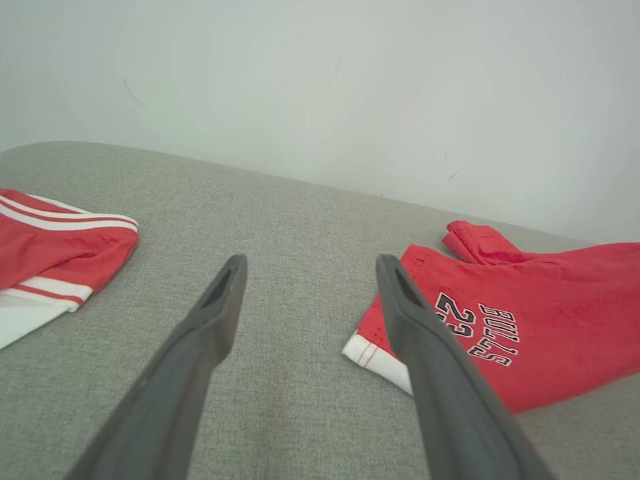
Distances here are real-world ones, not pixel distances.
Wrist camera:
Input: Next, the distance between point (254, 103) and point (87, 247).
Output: 36.4 centimeters.
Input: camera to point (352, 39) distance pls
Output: 46.1 centimeters.
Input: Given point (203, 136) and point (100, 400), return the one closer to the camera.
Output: Point (100, 400).
